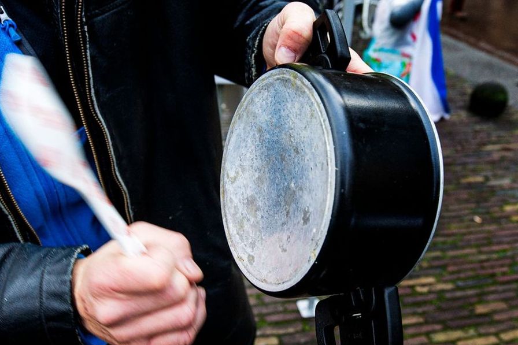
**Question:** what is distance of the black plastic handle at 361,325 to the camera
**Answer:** Roughly 56 cm.

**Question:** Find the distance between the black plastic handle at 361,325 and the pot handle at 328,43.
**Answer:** Roughly 23 cm.

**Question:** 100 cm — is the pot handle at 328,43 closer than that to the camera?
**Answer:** Yes.

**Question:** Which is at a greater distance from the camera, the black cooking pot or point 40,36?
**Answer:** Point 40,36.

